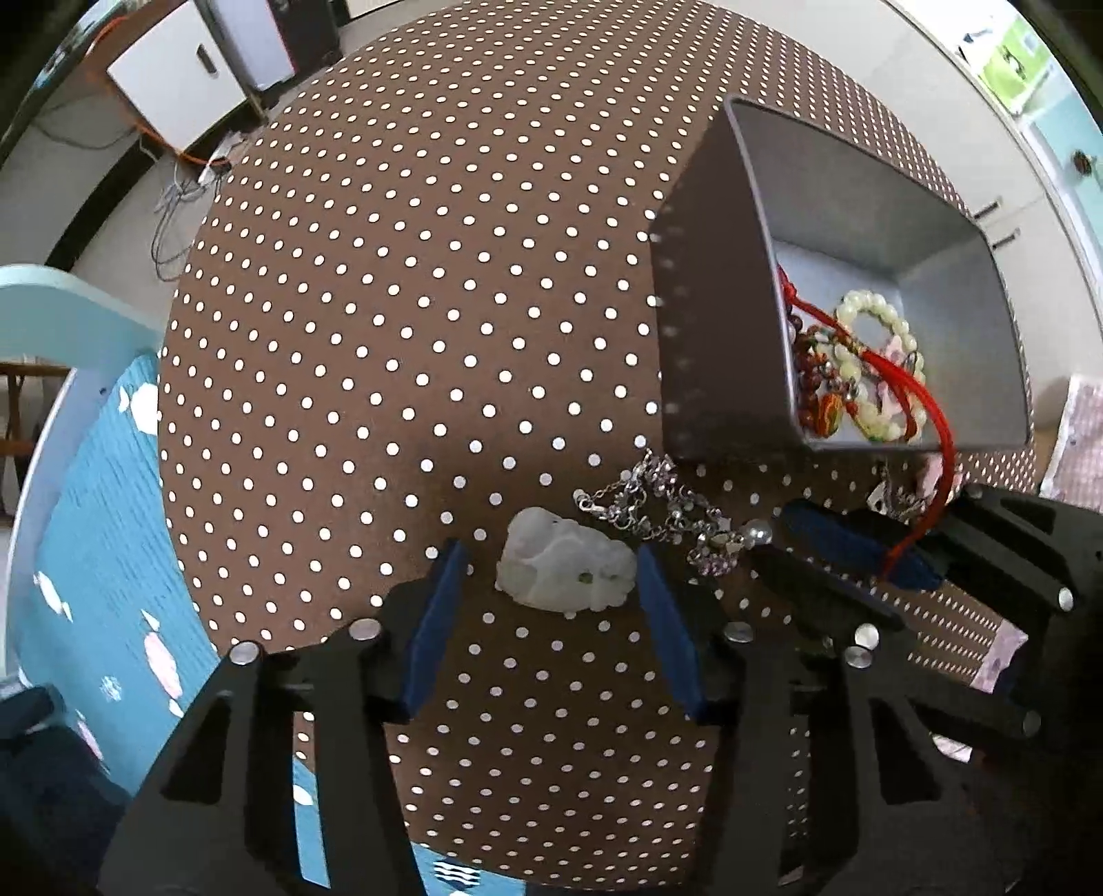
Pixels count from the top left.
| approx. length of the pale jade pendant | 5 centimetres |
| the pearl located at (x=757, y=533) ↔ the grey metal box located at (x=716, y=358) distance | 8 centimetres |
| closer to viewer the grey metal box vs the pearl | the grey metal box |
